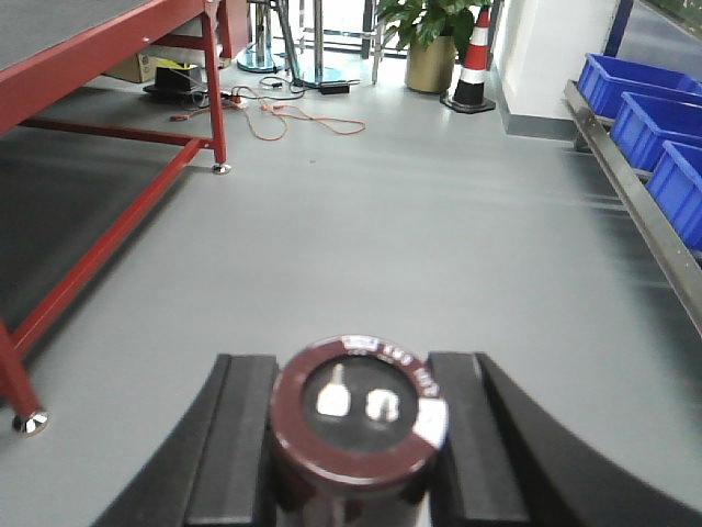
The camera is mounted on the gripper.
### quick check: the cylindrical capacitor located at (357,415) or the spot at pixel (343,318) closer to cam?
The cylindrical capacitor located at (357,415)

### depth check: the spot at pixel (207,211) vs the spot at pixel (691,262), which is farther
The spot at pixel (207,211)

### Depth estimate for the spot at pixel (144,124), please.
2.61 m

### quick check: the spot at pixel (500,152) or the spot at pixel (427,97) closer to cam?
The spot at pixel (500,152)

